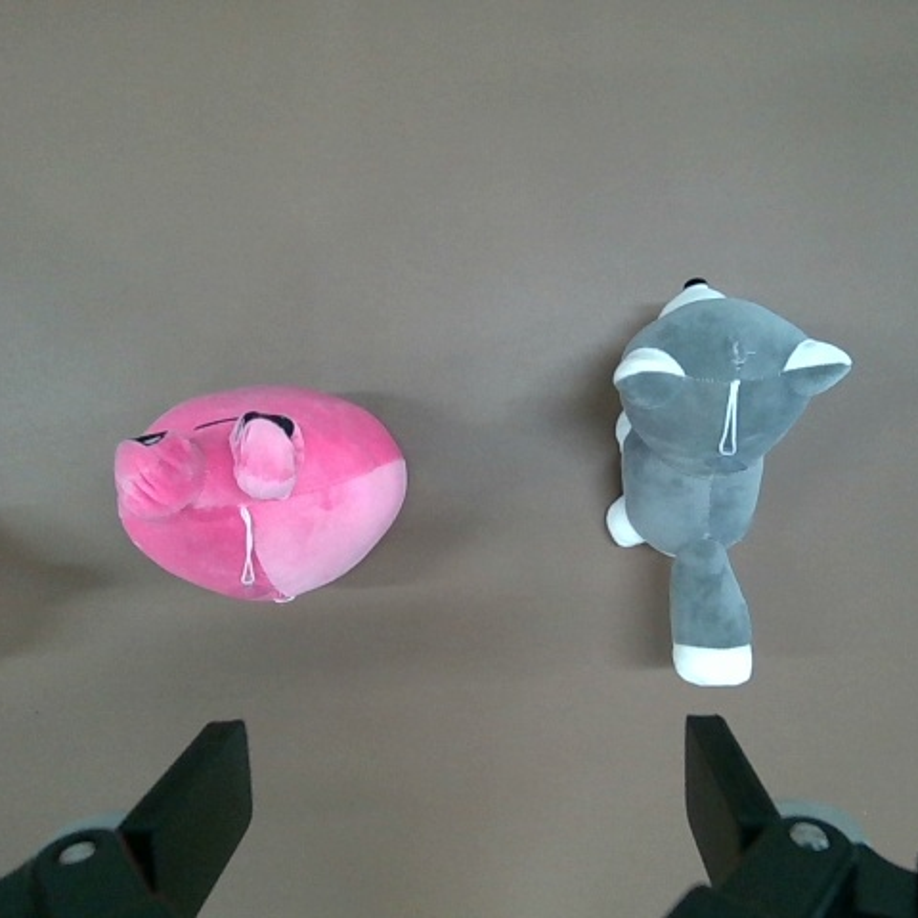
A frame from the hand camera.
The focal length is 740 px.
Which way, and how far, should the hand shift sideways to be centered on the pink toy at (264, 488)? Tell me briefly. My estimate is 4.9 in left.
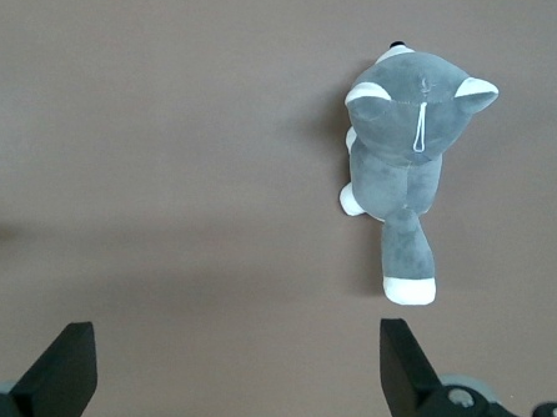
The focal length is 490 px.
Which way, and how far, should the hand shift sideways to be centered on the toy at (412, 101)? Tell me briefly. My estimate is 5.6 in right.
